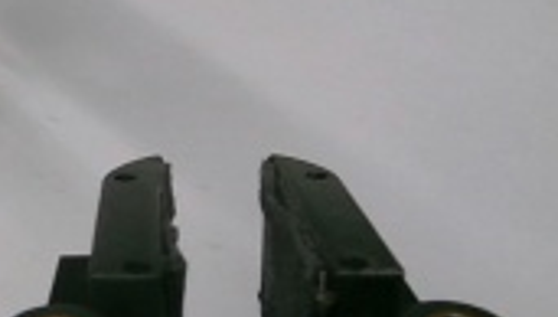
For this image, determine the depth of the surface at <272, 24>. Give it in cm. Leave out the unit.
26.4

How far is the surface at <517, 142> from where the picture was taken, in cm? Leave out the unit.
23.8

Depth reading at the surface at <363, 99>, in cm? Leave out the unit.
24.6

